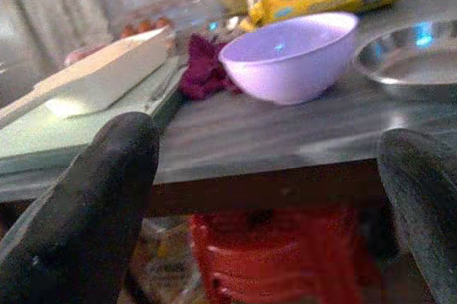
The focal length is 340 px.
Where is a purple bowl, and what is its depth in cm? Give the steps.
Location: (285, 62)
Opposite edges: (232, 79), (354, 44)
Span in pixels = √((354 − 232)² + (79 − 44)²) = 127 px
True span ≈ 11.4 cm
Distance from the camera = focal length × true span / span in pixels = 340 × 11.4 / 127 = 30.5 cm
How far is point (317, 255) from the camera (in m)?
0.530
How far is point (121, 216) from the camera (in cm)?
7.3
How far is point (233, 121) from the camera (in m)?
0.343
